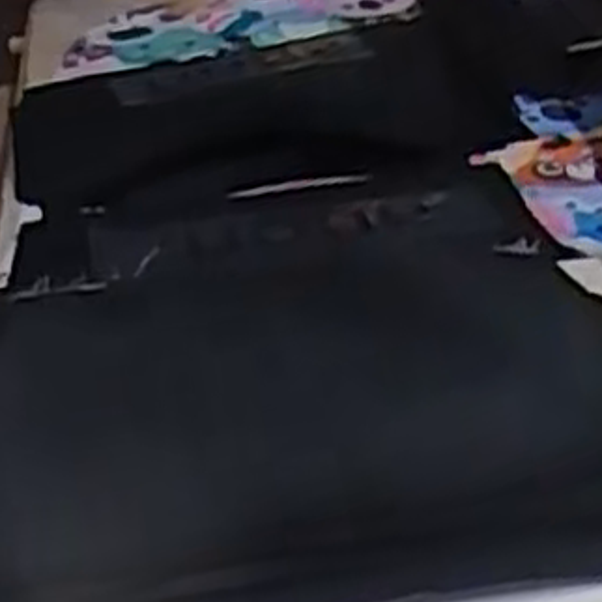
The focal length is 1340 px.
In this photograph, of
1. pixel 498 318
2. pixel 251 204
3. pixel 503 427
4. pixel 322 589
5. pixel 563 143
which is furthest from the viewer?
pixel 563 143

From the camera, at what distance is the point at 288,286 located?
45.8 centimetres

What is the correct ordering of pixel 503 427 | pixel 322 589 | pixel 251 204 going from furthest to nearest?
pixel 251 204
pixel 503 427
pixel 322 589

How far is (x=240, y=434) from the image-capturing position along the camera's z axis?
399mm

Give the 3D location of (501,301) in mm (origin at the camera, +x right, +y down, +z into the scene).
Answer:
(69, 0, 459)

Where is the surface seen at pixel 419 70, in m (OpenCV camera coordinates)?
(0.063, -0.122, 0.701)

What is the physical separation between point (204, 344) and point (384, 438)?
67mm

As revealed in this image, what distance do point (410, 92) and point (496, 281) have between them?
23.6cm

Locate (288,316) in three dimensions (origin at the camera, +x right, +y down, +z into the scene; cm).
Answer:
(-0.4, 0.5, 43.8)

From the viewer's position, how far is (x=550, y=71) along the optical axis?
2.378 feet

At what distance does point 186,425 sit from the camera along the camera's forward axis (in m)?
0.402

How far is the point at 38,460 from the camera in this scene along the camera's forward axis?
392 millimetres

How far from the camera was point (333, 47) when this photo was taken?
2.290ft

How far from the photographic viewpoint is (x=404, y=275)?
45.9 centimetres

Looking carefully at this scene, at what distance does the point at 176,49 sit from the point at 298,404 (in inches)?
18.37

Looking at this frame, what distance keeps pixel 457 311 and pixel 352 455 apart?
73mm

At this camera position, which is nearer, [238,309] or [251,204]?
[238,309]

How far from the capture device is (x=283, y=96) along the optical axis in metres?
0.638

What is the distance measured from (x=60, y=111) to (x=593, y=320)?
0.346 m

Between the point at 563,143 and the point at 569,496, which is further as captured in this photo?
the point at 563,143

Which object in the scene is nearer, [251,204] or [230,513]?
[230,513]

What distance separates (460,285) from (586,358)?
0.050 meters

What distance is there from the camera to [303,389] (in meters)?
0.411
